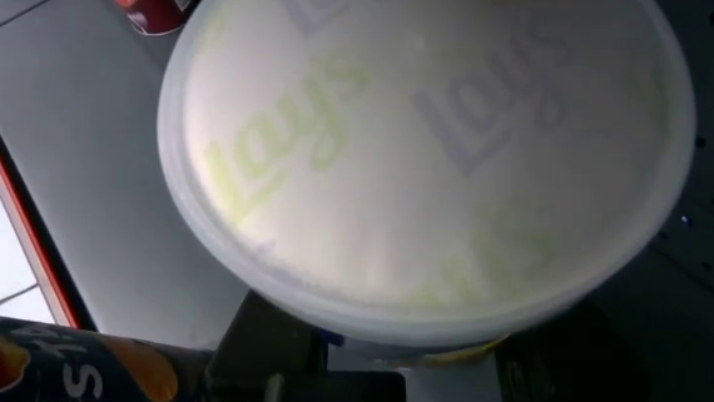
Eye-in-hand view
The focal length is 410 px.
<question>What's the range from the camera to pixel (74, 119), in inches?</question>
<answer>Around 13.4 in.</answer>
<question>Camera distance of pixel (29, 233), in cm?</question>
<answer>About 29.6 cm from the camera.</answer>
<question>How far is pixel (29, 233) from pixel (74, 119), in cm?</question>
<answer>Straight line: 10.1 cm.</answer>
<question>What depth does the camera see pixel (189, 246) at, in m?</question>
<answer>Around 0.269 m.</answer>
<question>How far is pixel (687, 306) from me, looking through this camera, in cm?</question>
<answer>20.8 cm, roughly.</answer>
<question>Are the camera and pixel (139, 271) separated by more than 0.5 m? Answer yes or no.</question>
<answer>No</answer>
